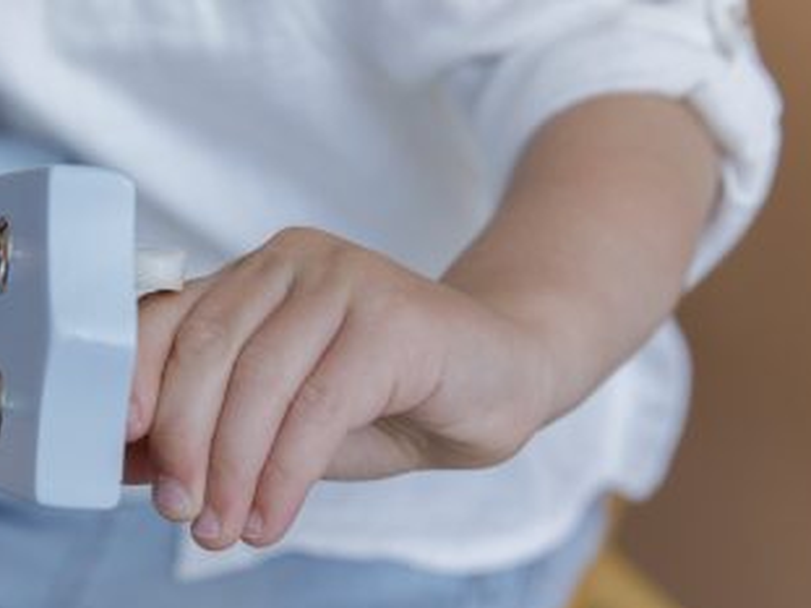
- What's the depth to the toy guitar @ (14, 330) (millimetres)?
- 483 mm.
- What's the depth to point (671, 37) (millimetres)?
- 623 mm.
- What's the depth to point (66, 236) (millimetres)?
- 469 mm.
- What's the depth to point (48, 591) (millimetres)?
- 758 mm.
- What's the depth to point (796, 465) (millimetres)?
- 988 mm.
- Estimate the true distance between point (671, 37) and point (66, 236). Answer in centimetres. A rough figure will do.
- 22 cm.
